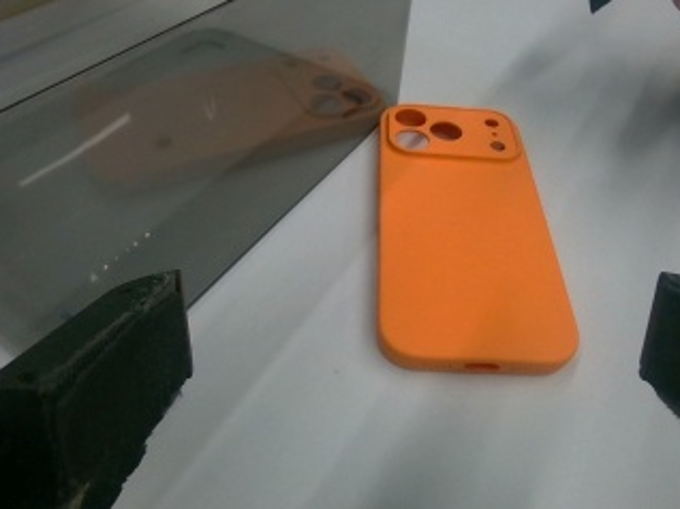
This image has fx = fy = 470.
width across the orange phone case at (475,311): 7 cm
